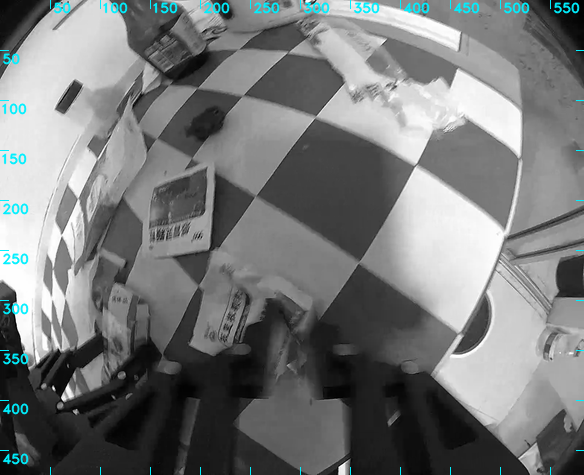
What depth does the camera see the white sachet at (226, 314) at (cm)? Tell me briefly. Somewhere near 13.9 cm.
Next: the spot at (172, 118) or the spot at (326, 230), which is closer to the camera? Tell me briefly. The spot at (326, 230) is nearer.
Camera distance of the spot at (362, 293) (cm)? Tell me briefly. 12.2 cm or so.
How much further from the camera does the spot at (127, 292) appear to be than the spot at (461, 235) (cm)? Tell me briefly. My estimate is 3.6 cm.
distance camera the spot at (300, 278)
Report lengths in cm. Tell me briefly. Its depth is about 13.3 cm.
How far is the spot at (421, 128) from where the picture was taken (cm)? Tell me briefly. 12.2 cm, roughly.
